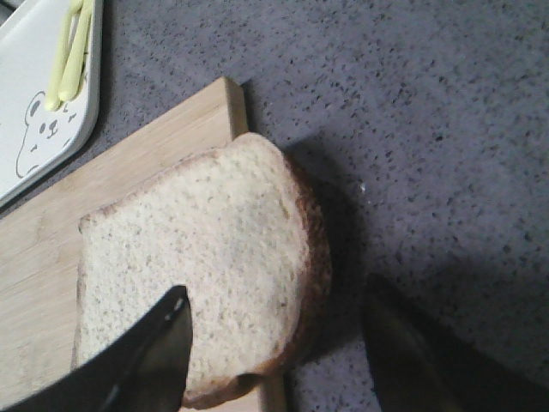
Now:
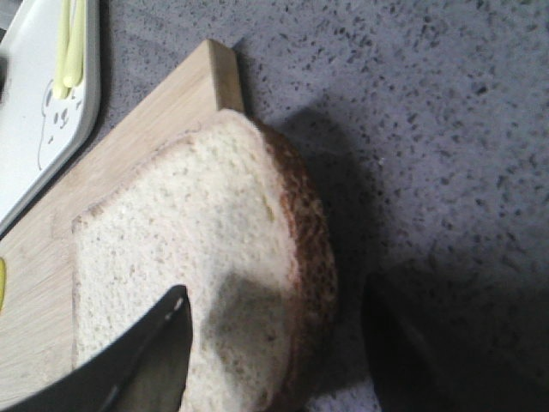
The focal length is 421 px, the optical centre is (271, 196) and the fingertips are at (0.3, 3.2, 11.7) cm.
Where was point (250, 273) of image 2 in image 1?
[267, 257]
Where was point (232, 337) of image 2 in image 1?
[249, 306]
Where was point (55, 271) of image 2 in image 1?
[40, 270]
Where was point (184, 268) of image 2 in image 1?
[204, 256]
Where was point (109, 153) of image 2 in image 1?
[113, 162]
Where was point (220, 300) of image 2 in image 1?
[238, 279]
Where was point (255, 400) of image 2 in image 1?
[268, 351]
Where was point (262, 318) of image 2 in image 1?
[276, 289]
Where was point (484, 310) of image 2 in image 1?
[434, 290]
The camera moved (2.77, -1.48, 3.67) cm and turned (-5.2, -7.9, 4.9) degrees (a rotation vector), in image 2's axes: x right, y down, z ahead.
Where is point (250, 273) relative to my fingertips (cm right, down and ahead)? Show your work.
In image 1: (267, 257)
Lens distortion: small
Without the rotation = (267, 257) rotated by (5.2, 7.9, -4.9) degrees = (329, 216)
Disparity in x = 329 - 250 = 79 px
Pixels from centre = 329 - 271 = 58 px
Depth = (focal length × move right - pixels from centre × move ahead) / disparity = (421 × 2.77 - 58 × 3.67) / 79 = (1166.17 - 212.86) / 79 = 953.31 / 79 = 12.1 cm
Right of the camera = (x - centre x) × depth / focal length = (250 - 271) × 12.1 / 421 = -0.6 cm
Down from the camera = (y - centre y) × depth / focal length = (273 - 196) × 12.1 / 421 = 2.2 cm
Offset = (right, down, depth) - fingertips = (-0.6, 2.2, 12.1) - (0.3, 3.2, 11.7) = (-0.9, -1.0, 0.4) cm
Would closing now pinch that exact spot? maybe
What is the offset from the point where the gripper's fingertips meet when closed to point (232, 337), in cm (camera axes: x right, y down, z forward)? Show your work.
In image 1: (249, 306)
Lens distortion: small
Without the rotation = (249, 306) rotated by (5.2, 7.9, -4.9) degrees = (315, 265)
Disparity in x = 315 - 232 = 83 px
Pixels from centre = 315 - 271 = 44 px
Depth = (focal length × move right - pixels from centre × move ahead) / disparity = (421 × 2.77 - 44 × 3.67) / 83 = (1166.17 - 161.48) / 83 = 1004.69 / 83 = 12.1 cm
Right of the camera = (x - centre x) × depth / focal length = (232 - 271) × 12.1 / 421 = -1.1 cm
Down from the camera = (y - centre y) × depth / focal length = (337 - 196) × 12.1 / 421 = 4.1 cm
Offset = (right, down, depth) - fingertips = (-1.1, 4.1, 12.1) - (0.3, 3.2, 11.7) = (-1.4, 0.9, 0.4) cm
Would closing now pinch that exact spot? yes
